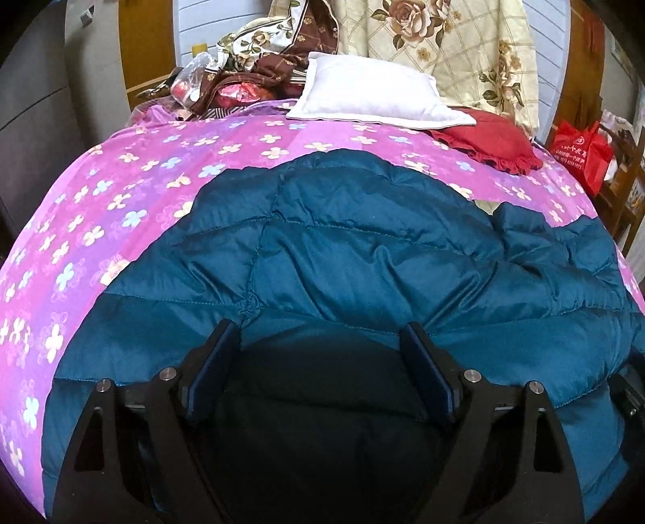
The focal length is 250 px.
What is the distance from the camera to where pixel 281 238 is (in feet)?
0.464

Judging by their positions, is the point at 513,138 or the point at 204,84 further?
the point at 204,84

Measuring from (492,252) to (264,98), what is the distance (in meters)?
0.709

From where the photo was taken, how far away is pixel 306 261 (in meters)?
0.132

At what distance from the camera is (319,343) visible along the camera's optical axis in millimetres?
116

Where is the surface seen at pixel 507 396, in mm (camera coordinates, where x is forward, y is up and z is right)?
(55, -42, 61)

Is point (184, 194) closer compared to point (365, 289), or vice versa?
point (365, 289)

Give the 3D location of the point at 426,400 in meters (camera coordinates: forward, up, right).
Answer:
(0.073, -0.048, 0.038)

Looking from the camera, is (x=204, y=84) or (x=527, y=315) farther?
(x=204, y=84)

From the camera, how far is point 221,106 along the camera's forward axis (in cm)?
57.9

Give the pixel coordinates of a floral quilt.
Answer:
(443,44)

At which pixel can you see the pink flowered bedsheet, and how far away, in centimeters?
(121,193), 29.1 centimeters

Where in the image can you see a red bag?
(580,148)

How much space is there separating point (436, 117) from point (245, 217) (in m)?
0.531

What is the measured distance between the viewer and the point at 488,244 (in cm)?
14.1

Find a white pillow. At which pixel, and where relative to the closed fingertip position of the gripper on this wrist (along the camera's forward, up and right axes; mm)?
(375, 92), offset (345, 441, 132)

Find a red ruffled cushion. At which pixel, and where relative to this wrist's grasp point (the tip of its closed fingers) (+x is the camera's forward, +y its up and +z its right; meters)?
(496, 146), offset (0.282, 0.306, 0.404)

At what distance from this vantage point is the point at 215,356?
0.265 ft

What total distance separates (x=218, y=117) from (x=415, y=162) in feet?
1.894

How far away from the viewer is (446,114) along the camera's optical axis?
0.447m

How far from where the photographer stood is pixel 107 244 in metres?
0.218

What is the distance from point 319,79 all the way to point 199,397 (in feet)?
2.306
